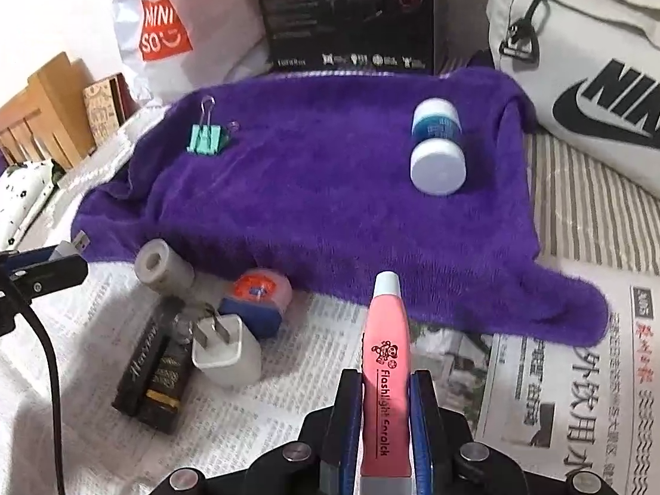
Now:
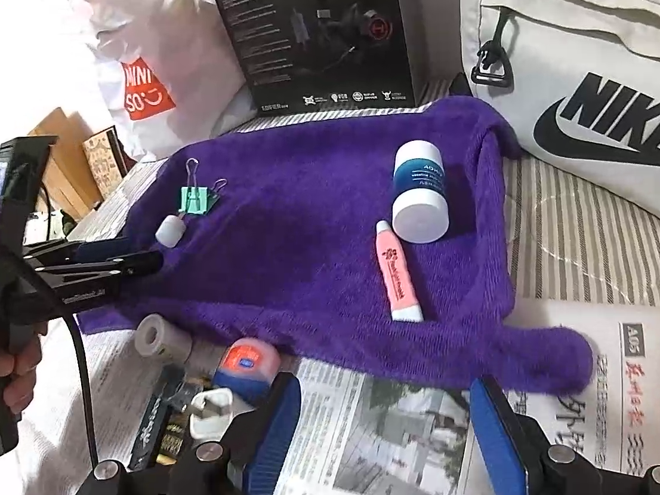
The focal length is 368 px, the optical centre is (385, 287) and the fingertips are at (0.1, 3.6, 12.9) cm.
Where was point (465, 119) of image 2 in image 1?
[487, 88]
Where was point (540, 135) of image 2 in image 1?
[559, 112]
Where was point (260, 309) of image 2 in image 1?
[277, 236]
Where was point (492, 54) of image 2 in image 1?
[522, 30]
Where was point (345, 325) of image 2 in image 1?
[369, 254]
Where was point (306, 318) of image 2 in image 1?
[329, 243]
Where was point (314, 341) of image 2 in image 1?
[334, 270]
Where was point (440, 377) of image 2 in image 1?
[462, 315]
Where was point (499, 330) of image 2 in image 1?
[528, 267]
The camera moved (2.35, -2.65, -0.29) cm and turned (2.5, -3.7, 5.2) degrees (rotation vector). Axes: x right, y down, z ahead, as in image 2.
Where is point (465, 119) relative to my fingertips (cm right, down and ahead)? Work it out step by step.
In image 1: (487, 88)
Lens distortion: too large to triangulate
Estimated depth ≈ 27.2 cm
Right of the camera ≈ 6.5 cm
Down from the camera ≈ -13.7 cm
From the fingertips = (right, down, depth) − fingertips = (6.5, -13.7, 27.2) − (0.1, 3.6, 12.9) = (6.4, -17.3, 14.3) cm
Between the fingers? no
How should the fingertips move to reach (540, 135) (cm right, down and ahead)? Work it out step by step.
In image 1: (559, 112)
Lens distortion: too large to triangulate
Estimated depth ≈ 24.9 cm
Right of the camera ≈ 12.0 cm
Down from the camera ≈ -11.8 cm
From the fingertips = (right, down, depth) − fingertips = (12.0, -11.8, 24.9) − (0.1, 3.6, 12.9) = (11.9, -15.4, 12.0) cm
Between the fingers? no
